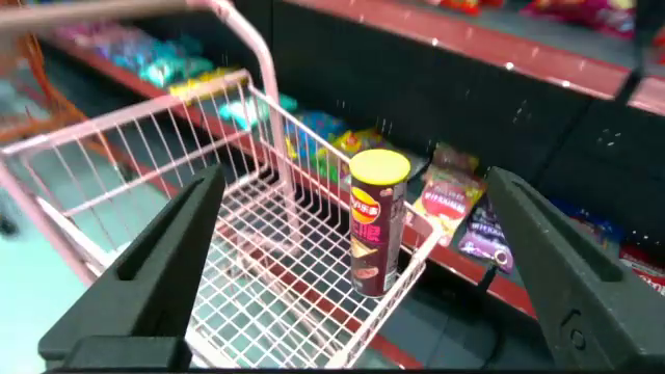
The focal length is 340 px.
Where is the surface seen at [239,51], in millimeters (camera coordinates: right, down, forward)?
(-336, -491, 1138)

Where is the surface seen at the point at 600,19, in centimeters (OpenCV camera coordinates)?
(42.0, -28.3, 53.9)

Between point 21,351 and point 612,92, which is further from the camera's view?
point 21,351

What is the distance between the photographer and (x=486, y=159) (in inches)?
33.87

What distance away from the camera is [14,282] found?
3.539 ft

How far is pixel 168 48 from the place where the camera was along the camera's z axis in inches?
47.92

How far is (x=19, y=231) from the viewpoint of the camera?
1214 mm

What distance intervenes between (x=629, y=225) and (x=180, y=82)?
1.29 m

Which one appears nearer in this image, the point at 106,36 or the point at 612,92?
the point at 612,92

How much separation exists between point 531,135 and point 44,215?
901mm

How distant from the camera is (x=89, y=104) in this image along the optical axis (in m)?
1.66

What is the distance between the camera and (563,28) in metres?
0.54

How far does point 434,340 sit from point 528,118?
64.7 cm

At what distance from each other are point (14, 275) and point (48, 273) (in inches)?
3.97

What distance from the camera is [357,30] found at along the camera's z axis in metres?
0.86

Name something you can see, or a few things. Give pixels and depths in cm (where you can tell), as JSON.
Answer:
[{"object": "cart", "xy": [124, 135]}, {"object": "can", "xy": [376, 234], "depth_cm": 41.7}]

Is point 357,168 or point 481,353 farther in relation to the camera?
point 481,353

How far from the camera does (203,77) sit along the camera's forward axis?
1.10m
